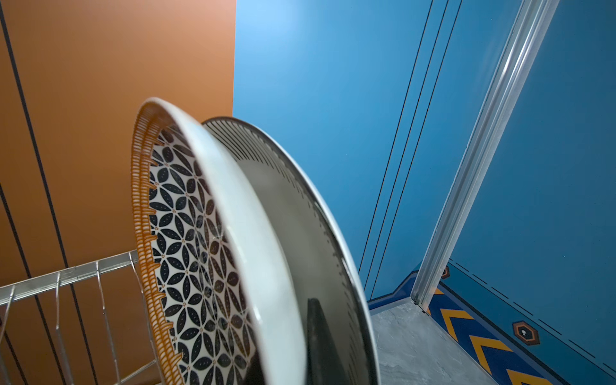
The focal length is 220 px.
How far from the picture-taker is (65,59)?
0.219 metres

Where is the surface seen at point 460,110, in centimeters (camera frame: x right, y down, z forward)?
(37.0, -16.4, 49.8)

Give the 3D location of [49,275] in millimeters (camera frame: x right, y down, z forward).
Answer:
(-321, 107, 276)

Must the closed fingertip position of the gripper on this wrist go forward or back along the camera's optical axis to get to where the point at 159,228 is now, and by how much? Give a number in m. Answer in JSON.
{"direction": "forward", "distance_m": 0.088}

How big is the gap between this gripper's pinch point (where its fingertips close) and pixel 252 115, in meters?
0.272

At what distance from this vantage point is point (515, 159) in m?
0.494

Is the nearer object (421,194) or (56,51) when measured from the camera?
(56,51)

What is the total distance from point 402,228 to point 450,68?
352mm

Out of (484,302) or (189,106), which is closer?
(189,106)

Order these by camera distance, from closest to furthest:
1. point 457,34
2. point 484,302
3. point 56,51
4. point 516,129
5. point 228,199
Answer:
point 228,199, point 56,51, point 457,34, point 516,129, point 484,302

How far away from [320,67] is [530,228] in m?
0.558

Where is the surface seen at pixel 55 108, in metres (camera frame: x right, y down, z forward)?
(-0.259, -0.077, 0.228)

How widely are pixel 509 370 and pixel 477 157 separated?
0.474 metres

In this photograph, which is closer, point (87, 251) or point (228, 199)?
point (228, 199)

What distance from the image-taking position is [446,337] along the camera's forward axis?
1.842 ft

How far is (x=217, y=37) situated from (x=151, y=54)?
0.249ft

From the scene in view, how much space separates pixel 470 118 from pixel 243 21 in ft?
1.793

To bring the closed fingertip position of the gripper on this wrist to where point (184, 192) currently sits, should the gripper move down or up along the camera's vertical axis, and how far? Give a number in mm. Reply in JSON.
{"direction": "up", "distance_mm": 46}

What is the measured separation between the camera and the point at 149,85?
254 millimetres

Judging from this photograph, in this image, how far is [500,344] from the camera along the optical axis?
52.3 cm

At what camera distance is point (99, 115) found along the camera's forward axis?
244 millimetres

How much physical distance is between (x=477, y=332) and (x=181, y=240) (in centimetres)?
75.1

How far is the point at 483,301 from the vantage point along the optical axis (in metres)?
0.554

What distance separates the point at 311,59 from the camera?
0.319 meters

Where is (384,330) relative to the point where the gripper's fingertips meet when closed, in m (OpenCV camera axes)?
(0.218, 0.296, 0.461)

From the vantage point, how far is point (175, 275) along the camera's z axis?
0.187 meters

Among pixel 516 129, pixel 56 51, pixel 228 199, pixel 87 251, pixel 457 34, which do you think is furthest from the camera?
pixel 516 129
